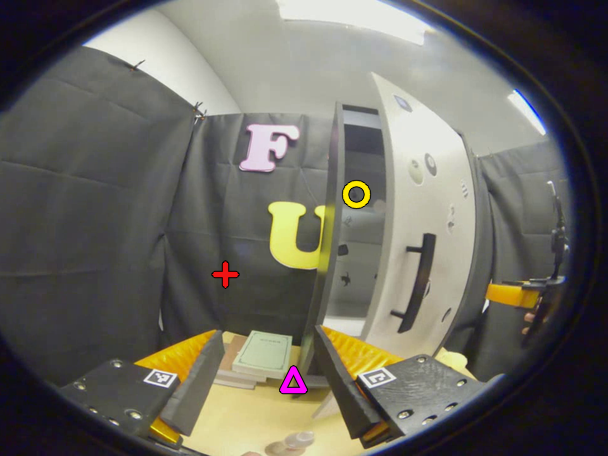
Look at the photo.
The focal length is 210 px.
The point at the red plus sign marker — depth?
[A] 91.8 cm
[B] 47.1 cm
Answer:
A
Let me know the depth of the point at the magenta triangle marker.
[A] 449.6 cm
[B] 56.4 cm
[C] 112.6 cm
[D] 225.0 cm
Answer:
B
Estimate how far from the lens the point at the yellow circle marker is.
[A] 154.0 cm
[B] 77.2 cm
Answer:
B
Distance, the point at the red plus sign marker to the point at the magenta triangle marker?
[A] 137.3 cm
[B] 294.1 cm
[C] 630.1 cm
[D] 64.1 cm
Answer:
D
